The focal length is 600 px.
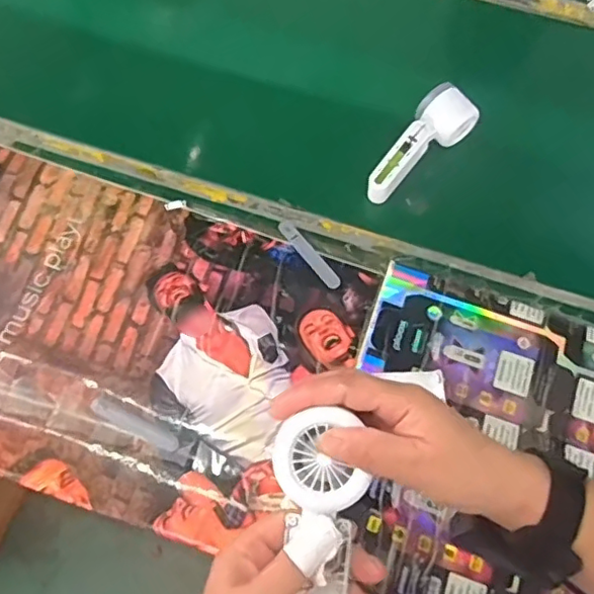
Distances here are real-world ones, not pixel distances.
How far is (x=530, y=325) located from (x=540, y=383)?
0.059 metres

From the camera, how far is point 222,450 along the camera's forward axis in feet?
1.906

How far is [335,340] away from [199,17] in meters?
0.828

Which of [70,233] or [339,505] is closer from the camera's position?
[339,505]

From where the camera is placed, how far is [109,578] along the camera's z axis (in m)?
1.206

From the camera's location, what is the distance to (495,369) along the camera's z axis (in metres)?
0.603

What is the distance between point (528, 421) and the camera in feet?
1.930

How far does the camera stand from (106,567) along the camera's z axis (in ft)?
3.956

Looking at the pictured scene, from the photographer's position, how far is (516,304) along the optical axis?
62.5 centimetres

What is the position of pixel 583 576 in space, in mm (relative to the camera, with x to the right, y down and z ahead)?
(161, 156, 343)

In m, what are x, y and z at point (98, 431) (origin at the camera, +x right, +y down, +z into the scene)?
(-0.190, 0.128, 0.587)

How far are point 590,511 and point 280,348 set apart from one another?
13.40 inches

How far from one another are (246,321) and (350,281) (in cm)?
11.8

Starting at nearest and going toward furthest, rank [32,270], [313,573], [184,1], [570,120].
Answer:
[313,573] → [32,270] → [570,120] → [184,1]

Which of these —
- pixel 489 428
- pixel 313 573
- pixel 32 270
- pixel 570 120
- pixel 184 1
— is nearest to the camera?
pixel 313 573

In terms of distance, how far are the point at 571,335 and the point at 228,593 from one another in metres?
0.444

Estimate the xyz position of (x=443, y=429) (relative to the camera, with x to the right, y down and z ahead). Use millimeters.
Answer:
(81, 72, 333)

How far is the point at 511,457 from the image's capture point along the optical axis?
0.342 meters

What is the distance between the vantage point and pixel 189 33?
45.83 inches

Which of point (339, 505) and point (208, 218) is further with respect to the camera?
point (208, 218)

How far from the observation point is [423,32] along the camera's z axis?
39.11 inches

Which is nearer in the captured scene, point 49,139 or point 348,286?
point 348,286

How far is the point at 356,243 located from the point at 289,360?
148 millimetres
